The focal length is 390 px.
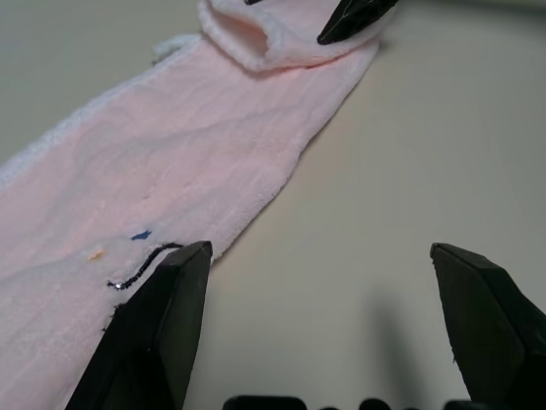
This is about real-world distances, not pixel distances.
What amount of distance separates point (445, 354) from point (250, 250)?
0.287 feet

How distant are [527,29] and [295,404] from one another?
0.367m

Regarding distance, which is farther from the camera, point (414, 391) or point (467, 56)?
point (467, 56)

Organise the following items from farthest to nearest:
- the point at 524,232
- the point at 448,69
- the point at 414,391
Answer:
the point at 448,69 → the point at 524,232 → the point at 414,391

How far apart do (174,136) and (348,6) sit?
0.137m

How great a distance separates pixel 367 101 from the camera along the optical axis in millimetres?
243

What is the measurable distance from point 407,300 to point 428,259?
23 mm

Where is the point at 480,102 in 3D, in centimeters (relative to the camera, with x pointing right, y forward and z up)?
(13.2, 24.3, 6.5)

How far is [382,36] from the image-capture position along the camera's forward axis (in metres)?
0.299

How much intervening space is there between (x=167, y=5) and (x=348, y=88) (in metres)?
0.189

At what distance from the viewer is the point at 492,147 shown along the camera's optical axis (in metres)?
0.215

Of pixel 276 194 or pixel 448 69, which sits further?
pixel 448 69

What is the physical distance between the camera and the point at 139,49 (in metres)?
0.284

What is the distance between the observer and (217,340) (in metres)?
0.145

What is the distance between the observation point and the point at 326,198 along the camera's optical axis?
190mm

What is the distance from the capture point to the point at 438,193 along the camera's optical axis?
0.192 meters

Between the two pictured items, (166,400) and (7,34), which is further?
(7,34)

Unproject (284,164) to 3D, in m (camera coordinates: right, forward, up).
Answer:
(0.006, 0.199, 0.021)

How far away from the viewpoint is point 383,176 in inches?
7.87

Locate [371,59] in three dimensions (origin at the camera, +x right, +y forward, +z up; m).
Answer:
(0.068, 0.270, 0.101)

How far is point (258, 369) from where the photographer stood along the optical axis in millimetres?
138

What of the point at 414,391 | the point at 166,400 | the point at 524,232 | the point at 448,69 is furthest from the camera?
the point at 448,69

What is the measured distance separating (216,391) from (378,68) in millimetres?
230
